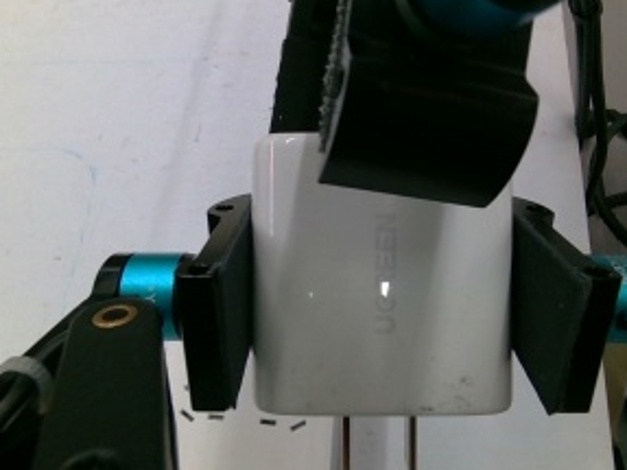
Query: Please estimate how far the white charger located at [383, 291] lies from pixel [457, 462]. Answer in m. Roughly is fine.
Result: approx. 0.19m
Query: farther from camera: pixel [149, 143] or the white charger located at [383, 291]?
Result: pixel [149, 143]
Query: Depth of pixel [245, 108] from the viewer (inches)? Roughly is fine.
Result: approx. 12in
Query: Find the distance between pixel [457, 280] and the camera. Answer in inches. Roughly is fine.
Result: approx. 3in
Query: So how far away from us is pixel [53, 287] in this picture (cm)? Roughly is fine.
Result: approx. 29cm
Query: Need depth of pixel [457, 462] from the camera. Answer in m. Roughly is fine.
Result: approx. 0.23m
